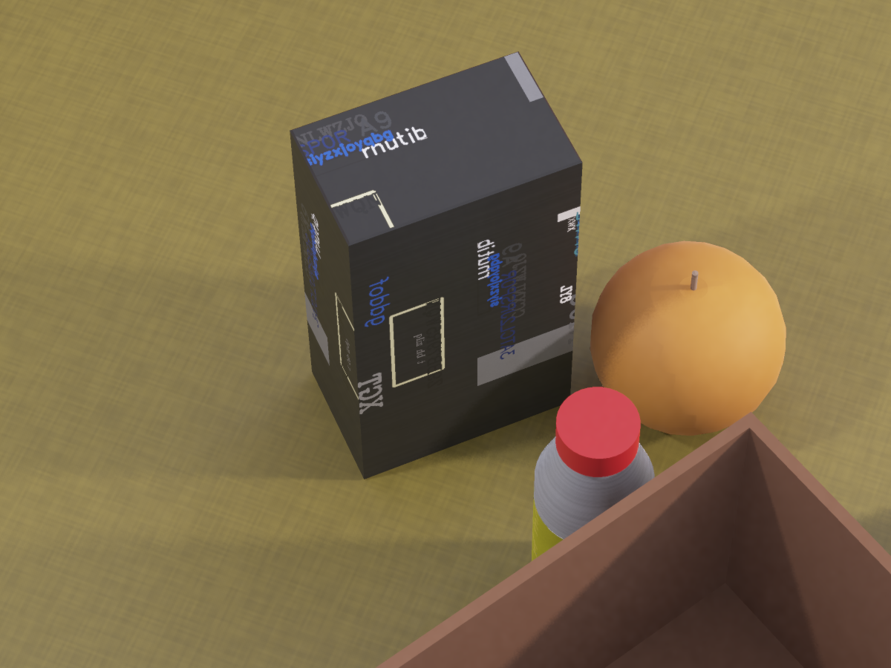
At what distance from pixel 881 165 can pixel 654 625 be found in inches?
9.96

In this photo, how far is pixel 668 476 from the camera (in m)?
0.99

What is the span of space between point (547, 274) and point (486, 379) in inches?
2.50

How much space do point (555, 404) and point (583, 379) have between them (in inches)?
0.74

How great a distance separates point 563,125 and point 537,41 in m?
0.05

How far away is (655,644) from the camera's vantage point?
42.58 inches

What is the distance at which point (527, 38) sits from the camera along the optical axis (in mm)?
1252

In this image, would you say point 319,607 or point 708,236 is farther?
point 708,236

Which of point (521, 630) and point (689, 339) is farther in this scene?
point (689, 339)

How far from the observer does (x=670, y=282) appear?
1.09 m

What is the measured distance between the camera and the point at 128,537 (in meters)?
1.11

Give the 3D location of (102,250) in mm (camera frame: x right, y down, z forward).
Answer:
(-146, -36, 1190)

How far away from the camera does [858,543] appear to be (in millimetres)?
974

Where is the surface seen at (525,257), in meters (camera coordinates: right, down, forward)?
(0.030, -0.029, 1.043)

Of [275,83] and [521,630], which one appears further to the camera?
[275,83]

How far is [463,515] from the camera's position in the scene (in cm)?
111.7

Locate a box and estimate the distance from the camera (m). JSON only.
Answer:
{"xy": [439, 261], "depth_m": 1.022}

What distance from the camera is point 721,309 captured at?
3.562ft
